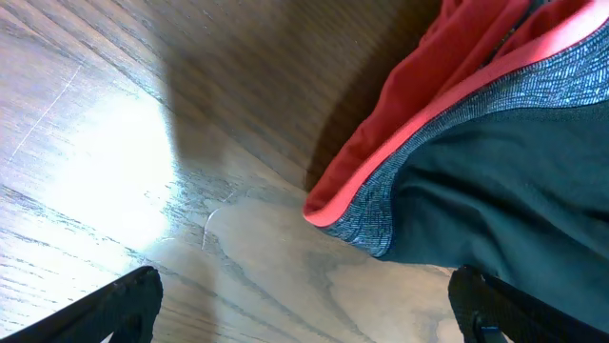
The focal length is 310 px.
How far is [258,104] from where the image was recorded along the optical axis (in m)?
0.152

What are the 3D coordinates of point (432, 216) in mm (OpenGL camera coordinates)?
(75, -27, -184)

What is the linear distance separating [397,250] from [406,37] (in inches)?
4.65

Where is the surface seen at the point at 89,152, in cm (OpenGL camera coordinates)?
(-10.0, 0.9, -14.1)

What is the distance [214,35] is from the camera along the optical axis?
137 millimetres

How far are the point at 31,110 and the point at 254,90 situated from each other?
9.5cm

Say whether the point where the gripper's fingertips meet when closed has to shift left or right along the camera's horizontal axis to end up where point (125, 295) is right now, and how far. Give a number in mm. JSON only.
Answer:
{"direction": "left", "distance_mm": 45}

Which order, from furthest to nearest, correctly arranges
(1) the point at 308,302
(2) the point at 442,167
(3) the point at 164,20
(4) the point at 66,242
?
(1) the point at 308,302, (2) the point at 442,167, (4) the point at 66,242, (3) the point at 164,20

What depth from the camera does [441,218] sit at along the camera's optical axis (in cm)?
18.5

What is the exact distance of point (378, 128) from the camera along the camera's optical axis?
0.501ft

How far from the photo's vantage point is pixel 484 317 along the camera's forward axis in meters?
0.079

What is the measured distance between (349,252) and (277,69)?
4.67 inches

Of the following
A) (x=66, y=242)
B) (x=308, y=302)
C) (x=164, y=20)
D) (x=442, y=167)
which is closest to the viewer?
(x=164, y=20)

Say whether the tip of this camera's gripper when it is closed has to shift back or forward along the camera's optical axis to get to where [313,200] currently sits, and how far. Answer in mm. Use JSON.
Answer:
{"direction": "forward", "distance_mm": 71}

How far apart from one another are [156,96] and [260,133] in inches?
1.98

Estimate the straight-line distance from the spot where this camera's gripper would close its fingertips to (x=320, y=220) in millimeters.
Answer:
58

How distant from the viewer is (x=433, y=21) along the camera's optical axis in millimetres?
159

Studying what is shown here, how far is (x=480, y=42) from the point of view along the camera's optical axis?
0.142 meters

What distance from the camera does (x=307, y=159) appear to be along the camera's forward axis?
168 mm

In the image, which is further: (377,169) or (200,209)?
(200,209)

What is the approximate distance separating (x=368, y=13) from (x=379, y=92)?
0.039m

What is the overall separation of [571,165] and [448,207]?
77mm

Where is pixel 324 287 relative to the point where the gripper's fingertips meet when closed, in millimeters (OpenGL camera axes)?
(12, -41, -105)

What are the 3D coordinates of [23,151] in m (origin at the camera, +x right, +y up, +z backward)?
(-0.125, 0.009, -0.134)

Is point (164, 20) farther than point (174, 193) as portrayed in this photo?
No

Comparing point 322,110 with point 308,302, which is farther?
point 308,302

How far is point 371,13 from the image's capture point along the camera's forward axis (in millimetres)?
150
